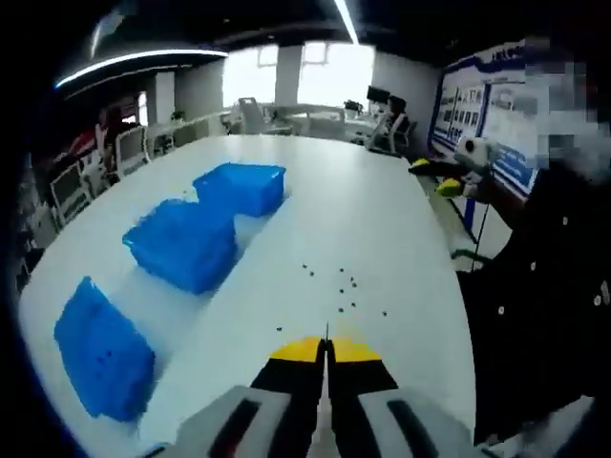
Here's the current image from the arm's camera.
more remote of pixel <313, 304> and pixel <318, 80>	pixel <318, 80>
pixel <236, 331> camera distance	19 centimetres
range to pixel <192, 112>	358 centimetres
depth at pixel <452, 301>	24 centimetres
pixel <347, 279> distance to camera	26 centimetres
